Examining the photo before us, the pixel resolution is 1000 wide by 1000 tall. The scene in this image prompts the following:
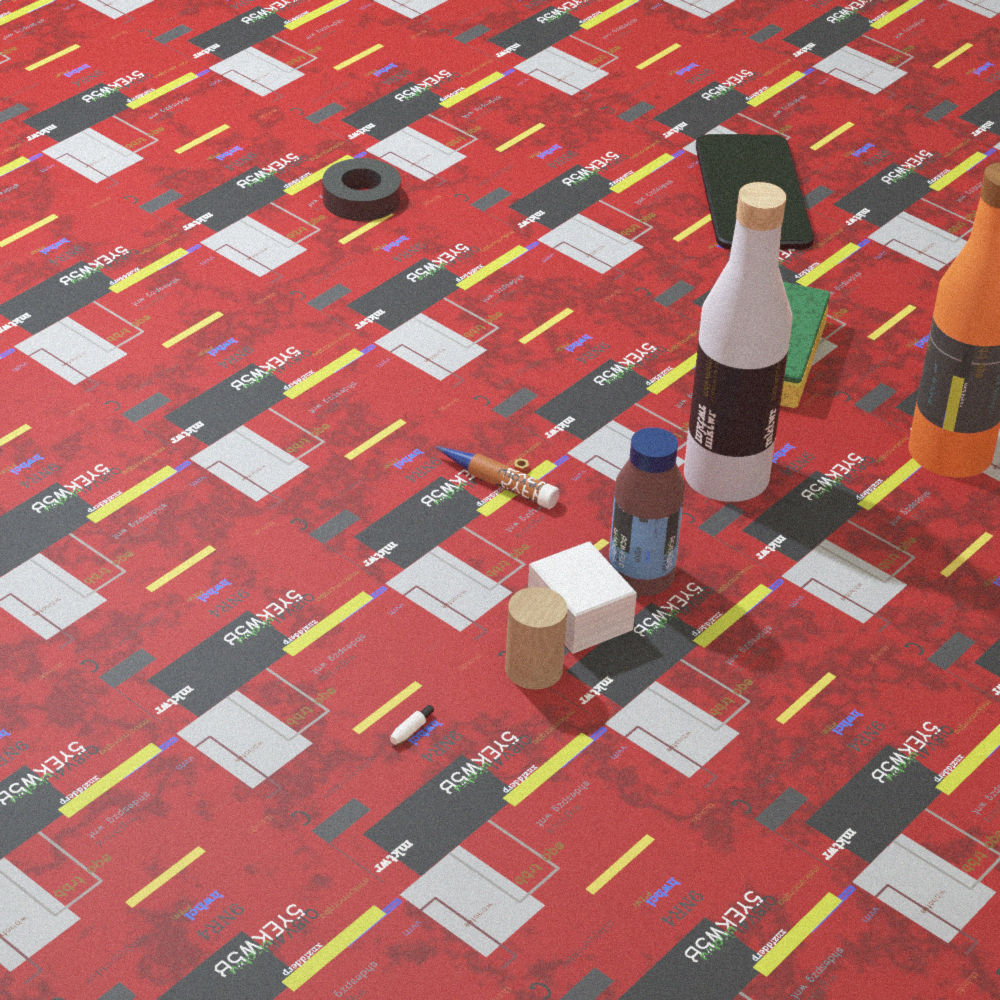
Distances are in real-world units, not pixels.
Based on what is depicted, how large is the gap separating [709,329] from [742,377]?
0.039m

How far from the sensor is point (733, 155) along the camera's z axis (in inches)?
77.43

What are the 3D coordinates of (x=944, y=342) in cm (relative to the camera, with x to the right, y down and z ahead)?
(30.0, -10.6, 161.3)

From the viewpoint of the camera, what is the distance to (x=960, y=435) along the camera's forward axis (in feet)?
5.414

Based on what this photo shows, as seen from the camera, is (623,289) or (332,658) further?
(623,289)

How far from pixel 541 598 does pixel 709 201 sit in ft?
1.785

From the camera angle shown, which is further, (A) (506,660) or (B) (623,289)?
(B) (623,289)

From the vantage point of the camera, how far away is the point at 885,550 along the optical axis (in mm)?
1613

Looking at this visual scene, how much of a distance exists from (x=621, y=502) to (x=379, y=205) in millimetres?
457

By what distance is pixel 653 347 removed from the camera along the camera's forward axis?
5.829 ft

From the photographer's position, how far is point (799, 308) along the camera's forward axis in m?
1.771

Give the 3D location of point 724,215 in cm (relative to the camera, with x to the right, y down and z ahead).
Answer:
(17.8, -22.6, 189.9)

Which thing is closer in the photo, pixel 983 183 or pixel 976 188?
pixel 983 183

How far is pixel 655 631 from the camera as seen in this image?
1545 millimetres

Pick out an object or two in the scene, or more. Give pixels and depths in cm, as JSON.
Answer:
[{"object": "block", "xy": [587, 595], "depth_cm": 151.6}, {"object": "bottle", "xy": [648, 513], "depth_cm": 152.3}]

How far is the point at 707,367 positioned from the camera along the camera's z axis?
1586mm

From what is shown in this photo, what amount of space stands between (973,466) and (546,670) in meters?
0.374

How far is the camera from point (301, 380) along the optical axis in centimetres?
173.1
